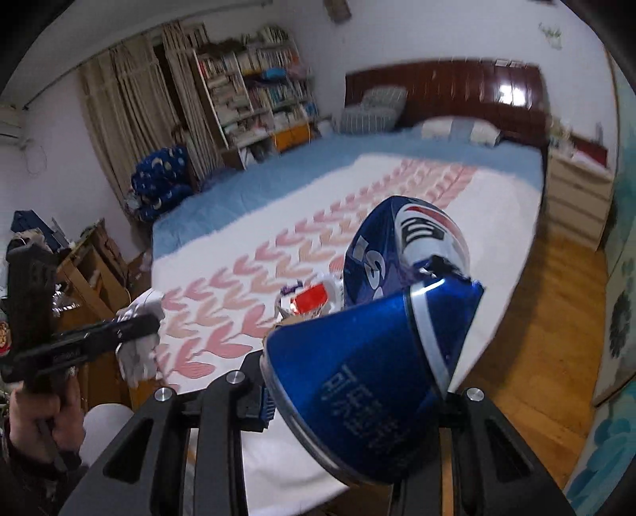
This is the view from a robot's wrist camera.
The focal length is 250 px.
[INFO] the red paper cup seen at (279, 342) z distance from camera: red paper cup not visible
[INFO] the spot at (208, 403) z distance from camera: 2.6 inches
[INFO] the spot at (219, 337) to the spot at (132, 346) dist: 10.6 inches
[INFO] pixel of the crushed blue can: (370, 381)
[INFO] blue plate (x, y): no blue plate in this image
